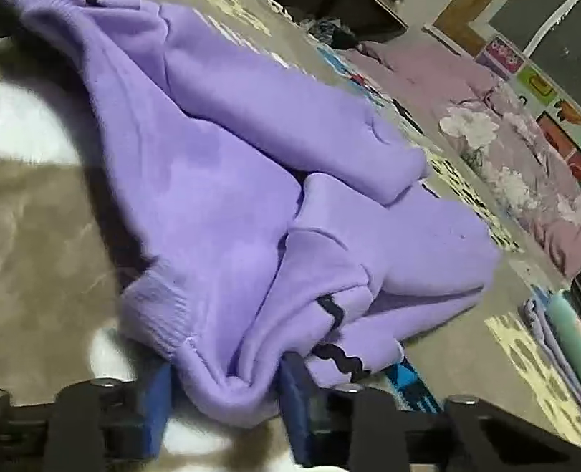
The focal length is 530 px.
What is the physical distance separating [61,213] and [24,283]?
0.034 metres

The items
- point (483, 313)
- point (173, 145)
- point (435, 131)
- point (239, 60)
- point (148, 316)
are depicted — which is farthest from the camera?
point (435, 131)

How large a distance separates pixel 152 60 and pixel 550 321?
0.494 m

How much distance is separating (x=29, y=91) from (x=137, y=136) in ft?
0.193

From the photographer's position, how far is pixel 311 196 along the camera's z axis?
0.268m

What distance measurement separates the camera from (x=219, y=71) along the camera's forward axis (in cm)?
27.7

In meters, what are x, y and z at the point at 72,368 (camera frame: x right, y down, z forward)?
(-0.060, 0.038, 0.138)

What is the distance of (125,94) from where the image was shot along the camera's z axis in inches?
7.84

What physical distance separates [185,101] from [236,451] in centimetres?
17.1

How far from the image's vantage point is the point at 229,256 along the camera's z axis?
0.614ft

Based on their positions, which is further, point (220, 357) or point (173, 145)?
point (173, 145)

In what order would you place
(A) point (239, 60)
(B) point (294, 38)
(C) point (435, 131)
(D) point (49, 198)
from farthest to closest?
(C) point (435, 131) > (B) point (294, 38) > (A) point (239, 60) > (D) point (49, 198)

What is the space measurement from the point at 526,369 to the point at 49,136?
40.8cm

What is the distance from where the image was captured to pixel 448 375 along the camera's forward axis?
29.2 centimetres

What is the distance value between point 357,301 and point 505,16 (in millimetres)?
2132

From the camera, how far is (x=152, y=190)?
188 millimetres

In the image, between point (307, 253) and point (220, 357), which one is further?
point (307, 253)

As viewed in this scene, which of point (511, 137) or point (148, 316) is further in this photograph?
point (511, 137)

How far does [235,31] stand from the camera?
0.569 meters

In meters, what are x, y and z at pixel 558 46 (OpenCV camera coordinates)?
(1.043, -0.711, 1.772)

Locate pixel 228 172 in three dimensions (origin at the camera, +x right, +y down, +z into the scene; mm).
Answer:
(-28, -29, 243)

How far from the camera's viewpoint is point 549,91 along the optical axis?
177.3 centimetres

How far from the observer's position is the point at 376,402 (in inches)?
3.62
